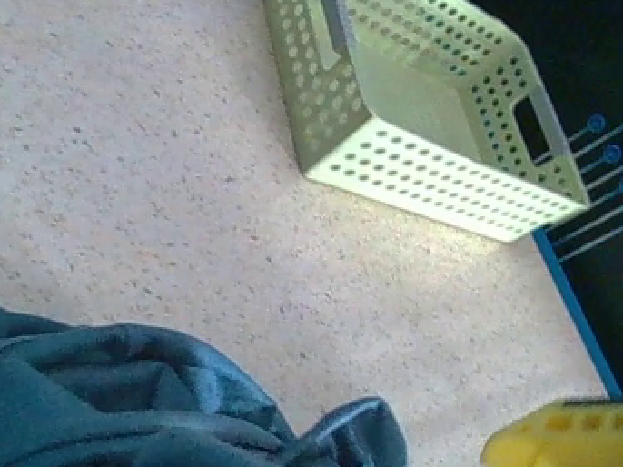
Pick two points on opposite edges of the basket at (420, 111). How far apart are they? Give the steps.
Physical size ≈ 32.2 cm
Opposite edges: (265, 10), (579, 211)
Size in the image = √((579 − 265)² + (211 − 10)²) = 373 px
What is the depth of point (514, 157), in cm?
69.5
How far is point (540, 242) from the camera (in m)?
0.751
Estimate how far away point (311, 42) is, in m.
0.527
